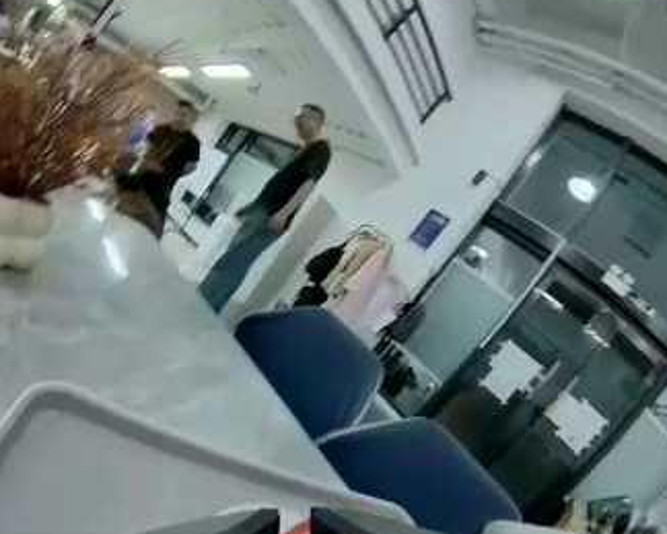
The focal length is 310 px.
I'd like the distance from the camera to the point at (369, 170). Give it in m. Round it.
Approximately 4.2 metres
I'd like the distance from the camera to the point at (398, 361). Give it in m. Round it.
Approximately 3.5 metres
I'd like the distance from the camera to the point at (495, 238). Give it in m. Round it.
Approximately 3.5 metres
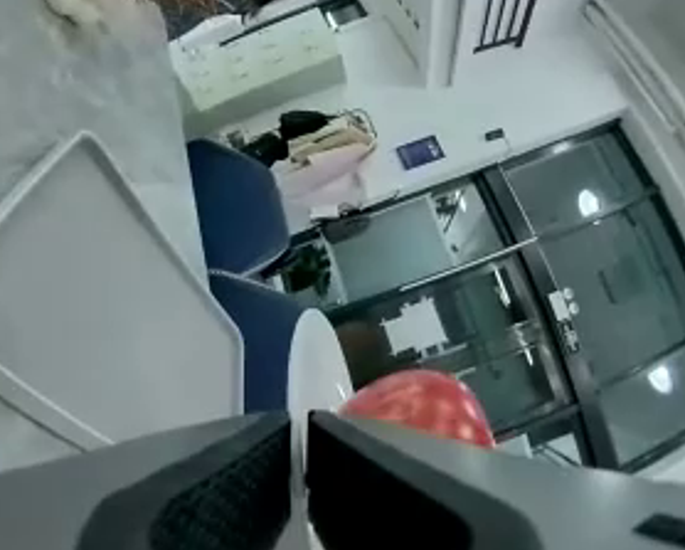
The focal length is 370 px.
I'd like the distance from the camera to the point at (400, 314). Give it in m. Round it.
Approximately 3.7 metres
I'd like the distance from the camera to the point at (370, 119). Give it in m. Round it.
Approximately 3.6 metres
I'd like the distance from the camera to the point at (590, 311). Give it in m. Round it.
Approximately 3.5 metres
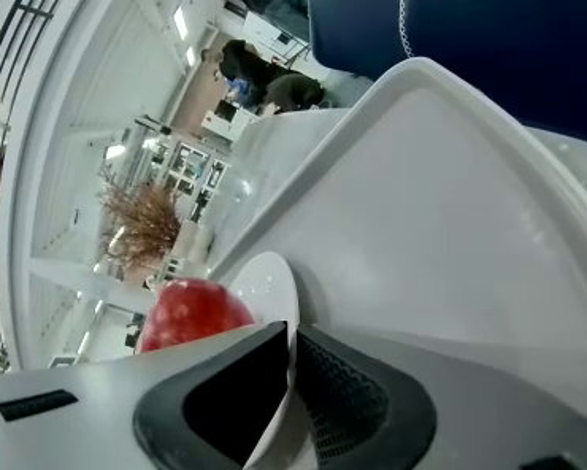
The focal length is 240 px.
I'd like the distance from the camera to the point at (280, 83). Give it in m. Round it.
Approximately 2.1 metres
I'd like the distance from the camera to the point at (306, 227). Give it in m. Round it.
Approximately 0.2 metres
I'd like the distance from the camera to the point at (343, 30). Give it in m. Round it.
Approximately 0.4 metres
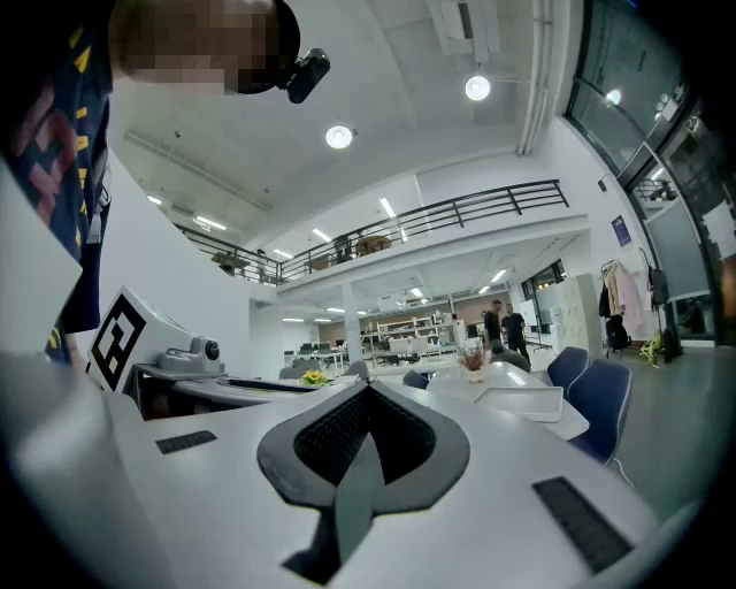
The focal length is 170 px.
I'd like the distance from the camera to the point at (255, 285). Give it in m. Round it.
Approximately 4.3 metres
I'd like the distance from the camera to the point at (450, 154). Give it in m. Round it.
Approximately 3.2 metres
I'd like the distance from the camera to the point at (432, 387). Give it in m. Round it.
Approximately 1.1 metres
